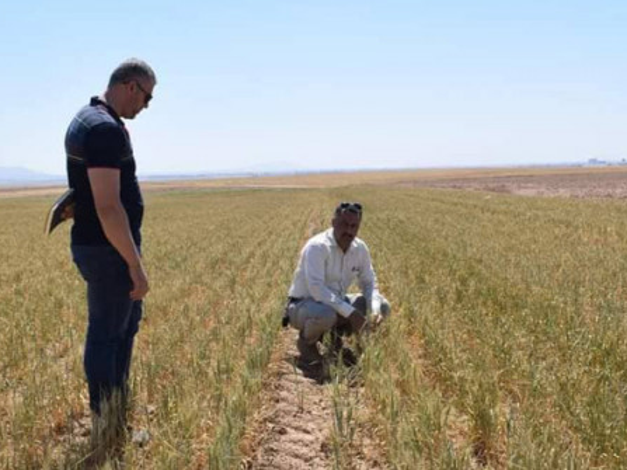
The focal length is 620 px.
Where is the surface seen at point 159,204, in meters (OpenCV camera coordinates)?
(-11.52, -2.30, 45.53)

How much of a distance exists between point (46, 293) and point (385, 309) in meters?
5.36

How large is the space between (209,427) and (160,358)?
1496 mm

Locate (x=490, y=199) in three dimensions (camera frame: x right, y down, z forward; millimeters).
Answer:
(8684, -1731, 31195)

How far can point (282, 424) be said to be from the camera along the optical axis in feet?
13.9

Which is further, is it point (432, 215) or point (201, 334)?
point (432, 215)

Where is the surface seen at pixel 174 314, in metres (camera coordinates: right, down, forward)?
(-1.69, 0.97, 7.44)

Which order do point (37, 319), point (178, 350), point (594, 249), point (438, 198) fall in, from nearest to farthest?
point (178, 350), point (37, 319), point (594, 249), point (438, 198)

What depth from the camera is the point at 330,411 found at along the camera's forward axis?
452 centimetres

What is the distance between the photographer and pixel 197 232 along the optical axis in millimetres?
19193

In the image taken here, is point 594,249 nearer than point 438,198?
Yes

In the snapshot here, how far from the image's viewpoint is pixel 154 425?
153 inches

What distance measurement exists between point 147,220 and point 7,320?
1961 cm

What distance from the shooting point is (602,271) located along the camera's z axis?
29.6 feet

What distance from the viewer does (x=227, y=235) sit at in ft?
58.9

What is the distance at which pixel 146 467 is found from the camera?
3.43 metres

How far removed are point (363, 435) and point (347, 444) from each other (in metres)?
0.23

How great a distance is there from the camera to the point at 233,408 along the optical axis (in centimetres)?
399

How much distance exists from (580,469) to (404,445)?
0.88 meters

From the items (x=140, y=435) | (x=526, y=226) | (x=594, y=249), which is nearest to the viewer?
(x=140, y=435)

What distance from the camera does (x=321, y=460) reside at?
146 inches

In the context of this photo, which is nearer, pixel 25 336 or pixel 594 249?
pixel 25 336

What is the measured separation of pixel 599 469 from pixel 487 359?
174cm
